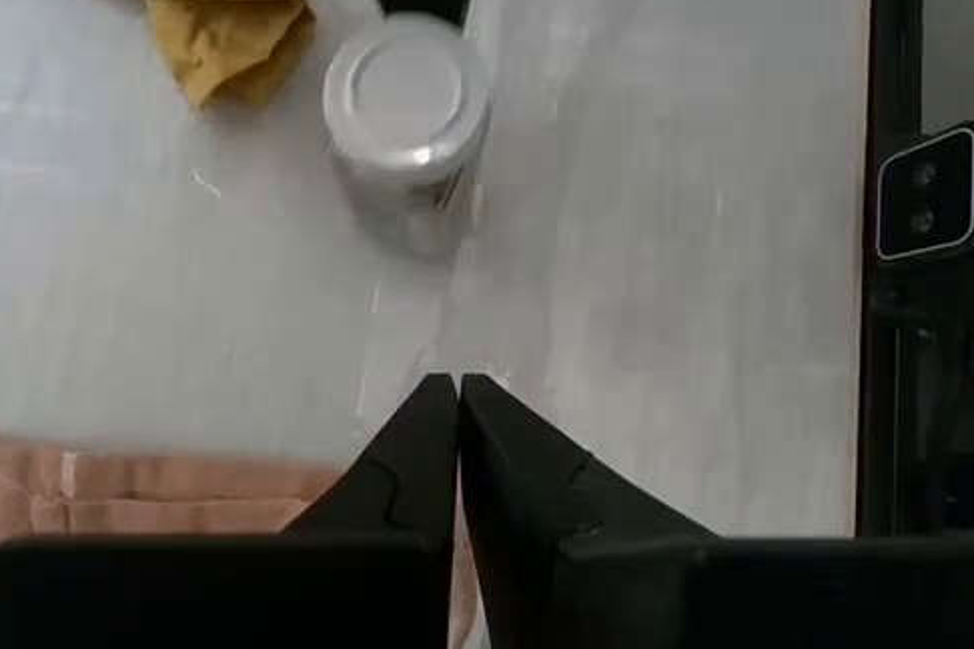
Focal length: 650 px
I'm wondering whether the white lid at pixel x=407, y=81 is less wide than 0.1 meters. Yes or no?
yes

